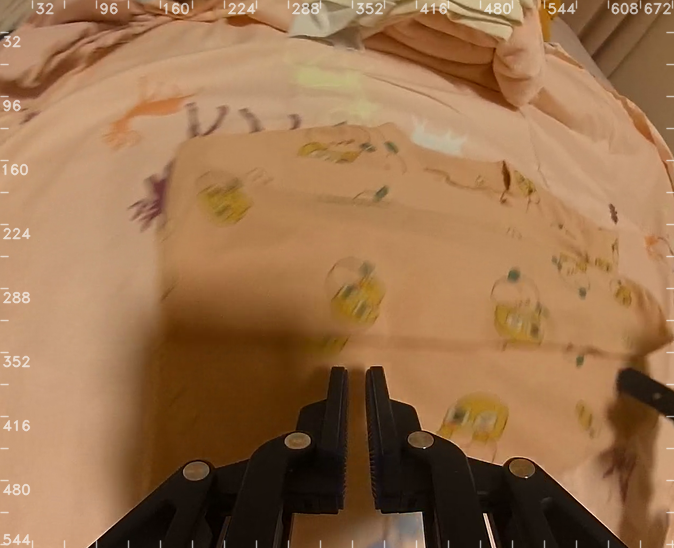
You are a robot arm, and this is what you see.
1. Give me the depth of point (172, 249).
Roughly 15.0 cm.
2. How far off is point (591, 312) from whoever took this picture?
Roughly 18.5 cm.
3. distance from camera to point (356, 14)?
Roughly 24.8 cm.
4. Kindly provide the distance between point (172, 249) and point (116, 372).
Roughly 6.5 cm.
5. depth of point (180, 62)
Roughly 21.5 cm.
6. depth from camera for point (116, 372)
Roughly 11.8 cm.
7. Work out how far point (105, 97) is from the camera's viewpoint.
Roughly 18.2 cm.
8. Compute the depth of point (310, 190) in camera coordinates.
Roughly 18.3 cm.
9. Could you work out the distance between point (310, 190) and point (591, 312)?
Roughly 21.1 cm.
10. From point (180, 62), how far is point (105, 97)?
Roughly 7.1 cm.
